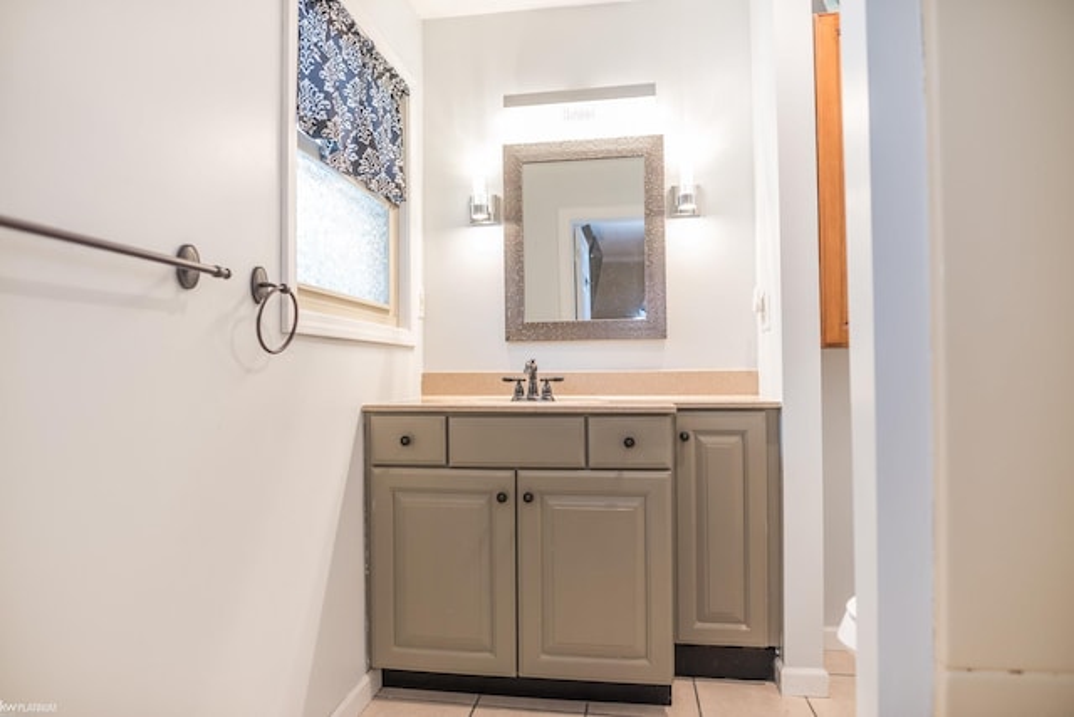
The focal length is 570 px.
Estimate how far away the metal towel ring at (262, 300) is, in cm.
128.9
